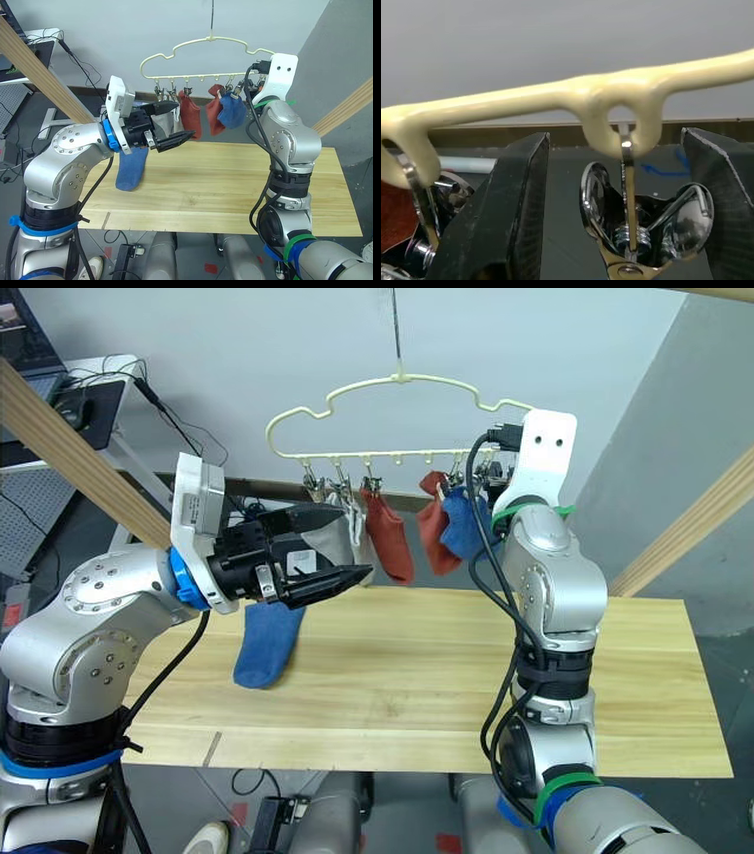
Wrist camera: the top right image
Check which of the spot at <592, 225> and the spot at <514, 207> is farther from the camera.
the spot at <592, 225>
Check which of the empty metal clip at <637, 234> and the spot at <501, 208> is farther from the camera.
the empty metal clip at <637, 234>
Check which of the spot at <489, 194> and the spot at <436, 120> is farther from the camera.
the spot at <436, 120>
The spot at <646, 76> is less than 20 cm from camera, true?
yes
What's the 3D distance the empty metal clip at <637, 234> to the spot at <592, 225>? No need to be exact.
approx. 1 cm
Estimate how far from the lens the spot at <608, 194> is. No need to be exact.
approx. 10 cm
Let me check the distance from the spot at <608, 194> to the spot at <501, 208>. No need to be exact.
approx. 4 cm
What distance is there between the spot at <436, 120> and the spot at <489, 194>? No need to be exact.
approx. 3 cm
